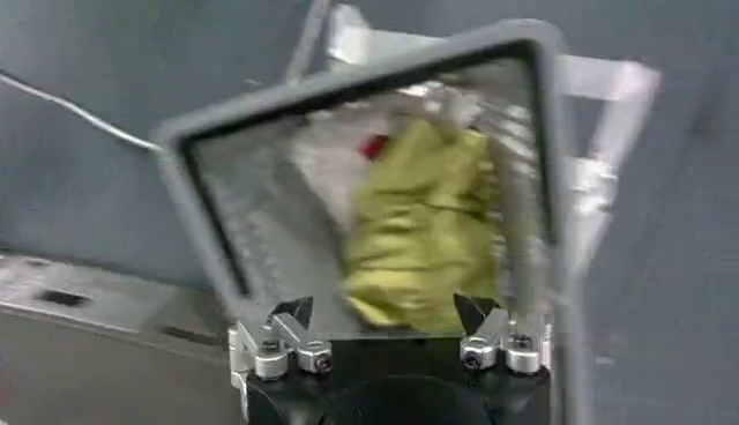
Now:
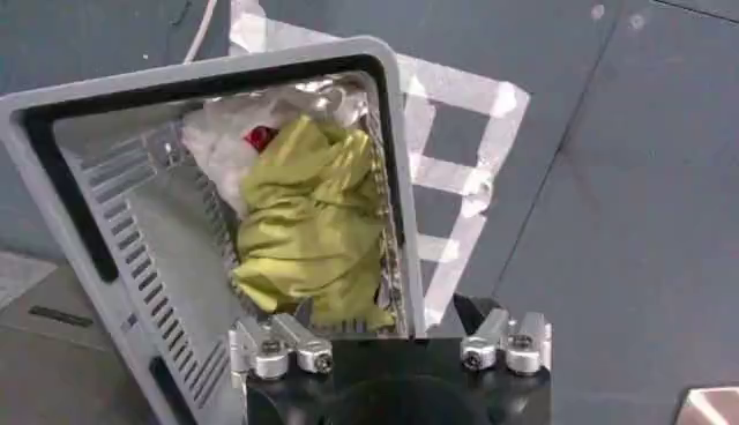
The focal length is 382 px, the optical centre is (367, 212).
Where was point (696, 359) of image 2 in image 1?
out of view
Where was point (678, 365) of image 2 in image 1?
out of view
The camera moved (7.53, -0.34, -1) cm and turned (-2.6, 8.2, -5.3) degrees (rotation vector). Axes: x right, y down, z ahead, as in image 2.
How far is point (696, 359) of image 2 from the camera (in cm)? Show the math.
Same point in image 1: out of view, so can't triangulate
Estimated depth ≈ 75.3 cm
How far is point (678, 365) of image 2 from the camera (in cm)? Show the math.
Same point in image 1: out of view, so can't triangulate
Estimated depth ≈ 75.9 cm
